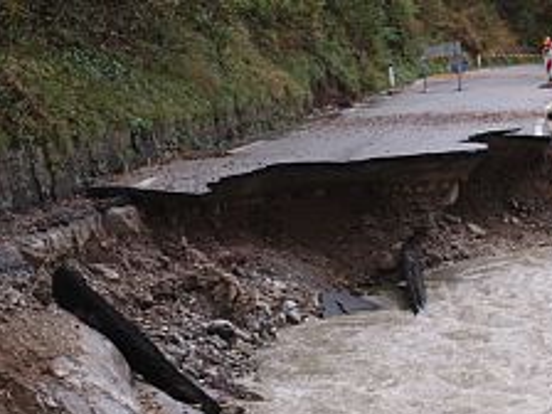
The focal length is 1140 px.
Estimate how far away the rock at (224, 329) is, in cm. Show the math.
Opposite edges: (206, 324), (239, 337)
True span ≈ 37.1 cm
Apparent span = √((239 − 206)² + (337 − 324)²) = 35 px
Depth = focal length × true span / apparent span = 1140 × 37.1 / 35 = 1208.4 cm
